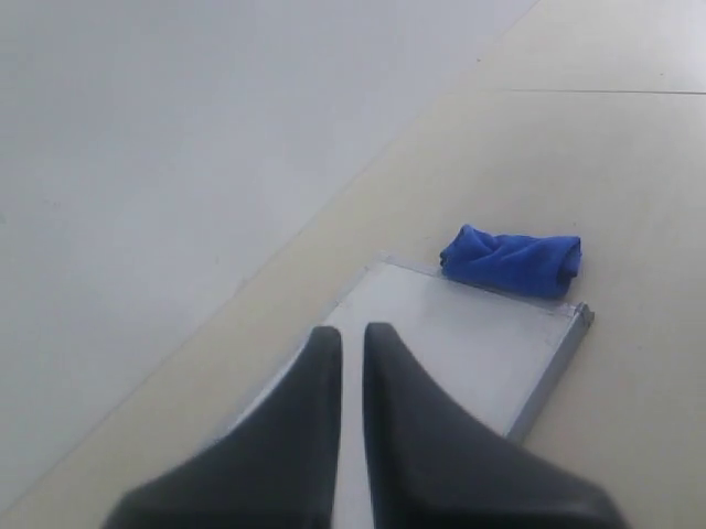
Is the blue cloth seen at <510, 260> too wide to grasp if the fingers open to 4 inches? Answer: No
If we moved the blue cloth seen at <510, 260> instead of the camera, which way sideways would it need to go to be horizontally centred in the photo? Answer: Left
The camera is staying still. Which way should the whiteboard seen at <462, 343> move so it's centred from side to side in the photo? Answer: Left
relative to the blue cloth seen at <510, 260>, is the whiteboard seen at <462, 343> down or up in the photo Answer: Down
